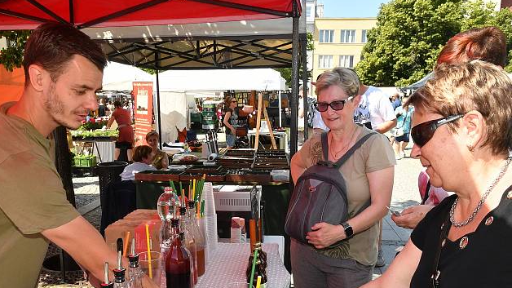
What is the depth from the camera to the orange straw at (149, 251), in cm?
186.2
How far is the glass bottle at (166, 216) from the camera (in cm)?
229.0
